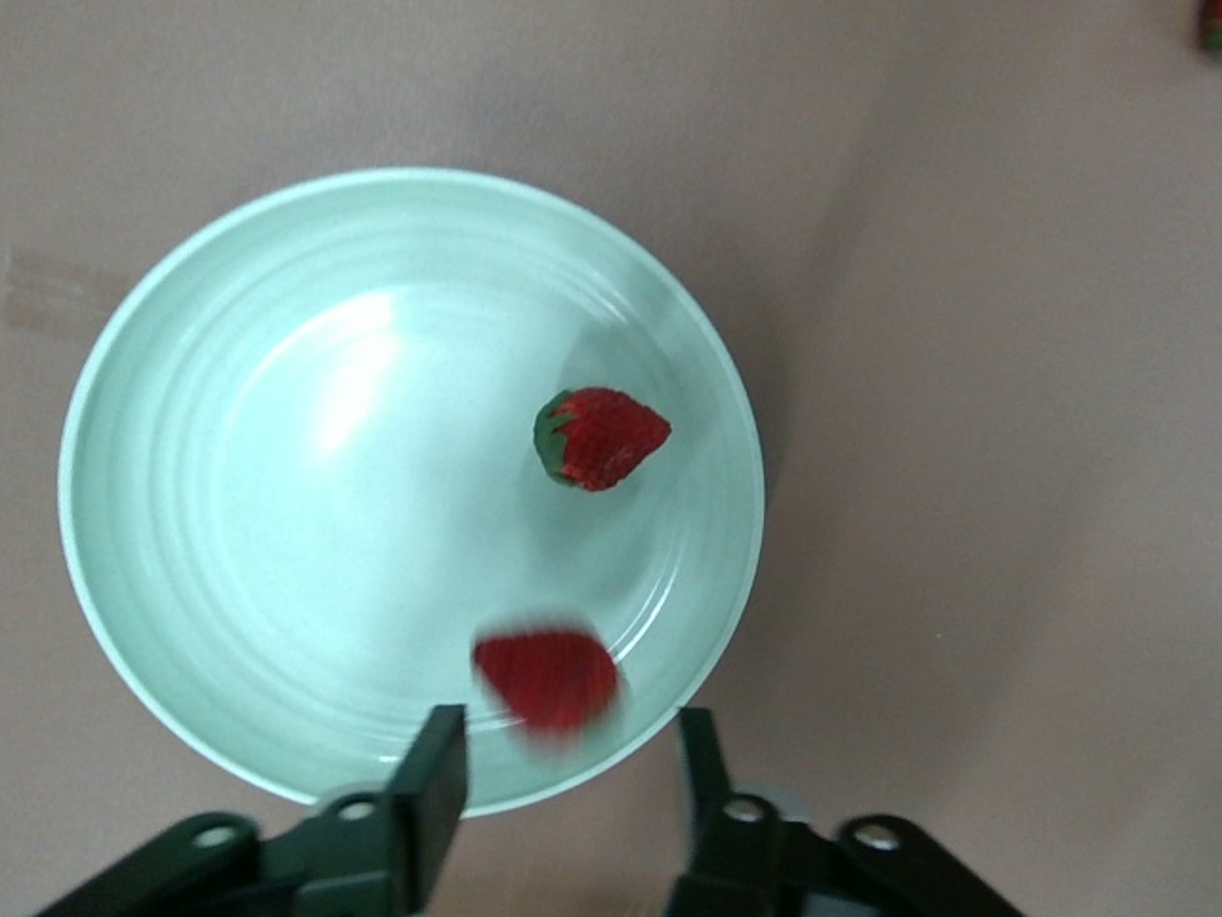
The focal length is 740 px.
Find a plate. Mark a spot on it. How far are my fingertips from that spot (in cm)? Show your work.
Where the fingertips would meet: at (570, 746), depth ≈ 16.4 cm
Plate: at (308, 495), depth ≈ 22.7 cm
Forward = object depth - fingertip depth = 22.7 - 16.4 = 6.3 cm
Right of the fingertips ≈ -8.4 cm
Down from the fingertips ≈ -5.3 cm
Distance = √(forward² + right² + down²) = √(6.3² + (-8.4)² + (-5.3)²) = 11.8 cm
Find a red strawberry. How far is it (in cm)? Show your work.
Pixel: (596, 434)
Edge pixels: (549, 473), (632, 399)
Size in the image = √((632 - 549)² + (473 - 399)²) = 111 px
Real size ≈ 3.2 cm
Depth = focal length × real size / size in the image = 740 × 3.2 / 111 = 21.3 cm
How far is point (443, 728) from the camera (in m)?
0.15
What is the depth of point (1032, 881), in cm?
31.6
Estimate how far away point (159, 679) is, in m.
0.22
